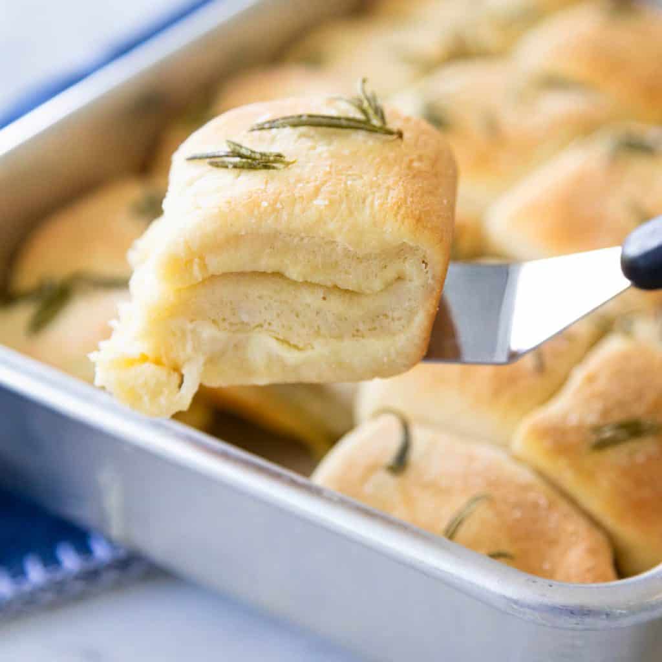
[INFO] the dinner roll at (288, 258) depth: 278 mm.
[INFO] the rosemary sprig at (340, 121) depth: 291 mm.
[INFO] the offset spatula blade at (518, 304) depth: 302 mm.
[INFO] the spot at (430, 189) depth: 284 mm.
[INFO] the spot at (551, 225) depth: 385 mm.
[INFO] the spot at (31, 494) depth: 371 mm.
